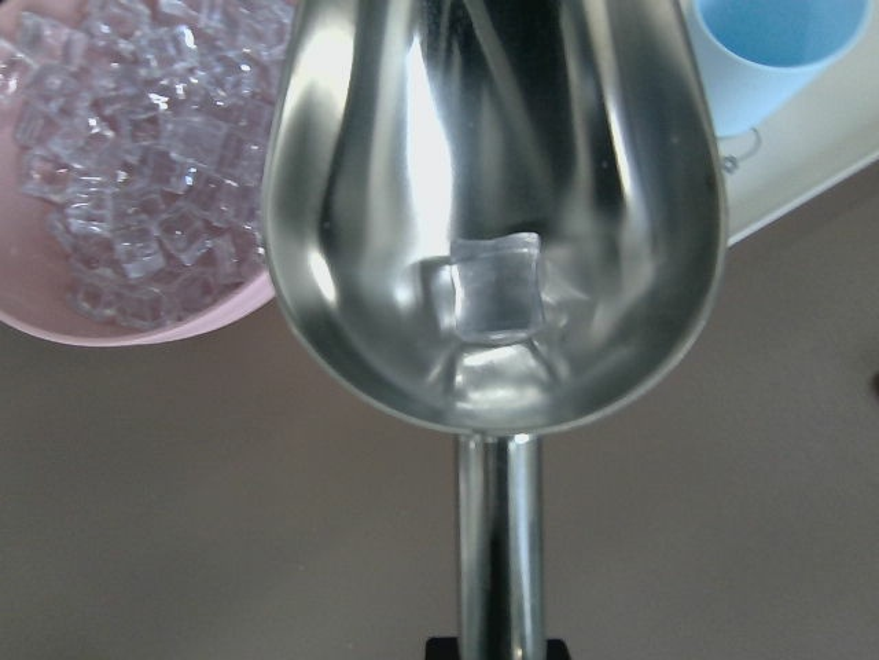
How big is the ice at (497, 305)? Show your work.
Real size ~ 2.3 cm
Opposite edges: (494, 240), (500, 343)
Size in the image = sqrt((500 - 494)**2 + (343 - 240)**2) = 103 px
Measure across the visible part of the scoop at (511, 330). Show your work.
Real size ~ 8.2 cm
Opposite edges: (294, 330), (698, 330)
Size in the image = 698 - 294 = 404 px
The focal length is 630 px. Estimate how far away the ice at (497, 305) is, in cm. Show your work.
Distance = focal length * real size / size in the image = 630 * 2.3 / 103 = 14.1 cm
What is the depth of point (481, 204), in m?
0.15
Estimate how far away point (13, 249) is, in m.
0.30
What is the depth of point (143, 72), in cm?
32.3
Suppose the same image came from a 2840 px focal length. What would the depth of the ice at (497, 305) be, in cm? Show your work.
Distance = focal length * real size / size in the image = 2840 * 2.3 / 103 = 63.4 cm
